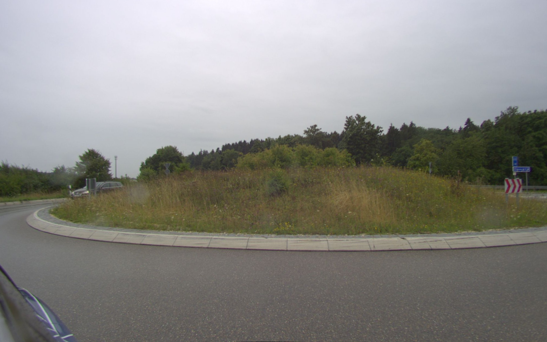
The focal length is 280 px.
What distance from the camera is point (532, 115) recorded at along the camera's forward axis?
44.0 metres

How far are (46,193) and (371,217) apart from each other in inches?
1337

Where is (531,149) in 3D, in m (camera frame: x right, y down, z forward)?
(37.41, -2.90, 40.56)

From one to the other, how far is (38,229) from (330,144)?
173ft

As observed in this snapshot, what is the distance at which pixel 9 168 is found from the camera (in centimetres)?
2882

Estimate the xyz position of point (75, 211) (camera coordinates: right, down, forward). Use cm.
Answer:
(-620, 129, 908)

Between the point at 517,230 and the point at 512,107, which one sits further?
the point at 512,107

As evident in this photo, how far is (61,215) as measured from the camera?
31.8 feet

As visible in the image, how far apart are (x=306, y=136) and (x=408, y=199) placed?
4572 centimetres

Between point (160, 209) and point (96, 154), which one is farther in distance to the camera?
point (96, 154)

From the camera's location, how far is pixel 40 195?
2648 cm

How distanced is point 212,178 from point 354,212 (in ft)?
23.1

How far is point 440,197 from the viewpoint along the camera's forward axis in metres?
10.0

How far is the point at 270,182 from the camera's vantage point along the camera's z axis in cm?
1002

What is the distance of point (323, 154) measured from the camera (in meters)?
16.3

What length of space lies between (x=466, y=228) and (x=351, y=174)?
16.6ft

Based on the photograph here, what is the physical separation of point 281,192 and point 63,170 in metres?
36.9

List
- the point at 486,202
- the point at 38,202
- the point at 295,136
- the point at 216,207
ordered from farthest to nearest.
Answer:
1. the point at 295,136
2. the point at 38,202
3. the point at 486,202
4. the point at 216,207

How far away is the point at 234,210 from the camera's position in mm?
8786

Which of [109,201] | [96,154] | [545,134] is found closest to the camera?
[109,201]

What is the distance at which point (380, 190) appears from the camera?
1018cm

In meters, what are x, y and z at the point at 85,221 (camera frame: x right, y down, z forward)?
(-5.52, 1.51, 8.56)

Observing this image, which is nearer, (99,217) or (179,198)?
(99,217)
